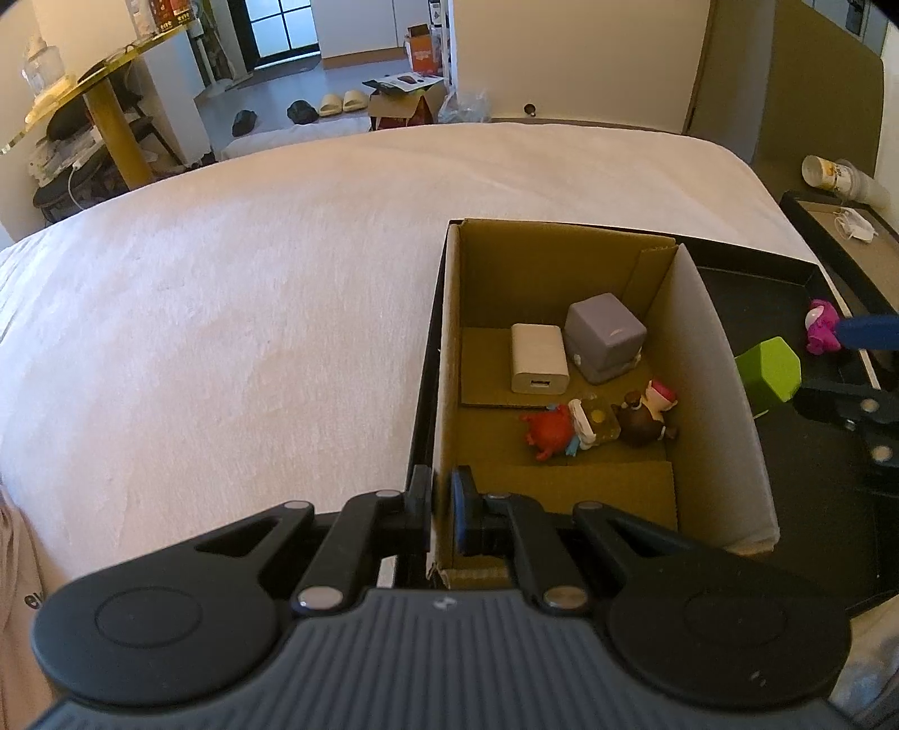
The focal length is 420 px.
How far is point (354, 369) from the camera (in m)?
0.318
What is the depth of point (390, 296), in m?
0.356
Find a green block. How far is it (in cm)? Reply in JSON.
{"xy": [769, 368], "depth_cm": 23.5}
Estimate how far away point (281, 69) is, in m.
2.202
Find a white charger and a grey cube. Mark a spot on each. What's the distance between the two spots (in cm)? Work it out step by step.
White charger: at (538, 348), depth ≈ 27.9 cm
Grey cube: at (604, 338), depth ≈ 25.4 cm
Gap across the image ≈ 3.9 cm
Depth gap = 27.9 - 25.4 = 2.5 cm
Distance = sqrt(gap across the image^2 + depth gap^2) = sqrt(3.9^2 + 2.5^2) = 4.6 cm
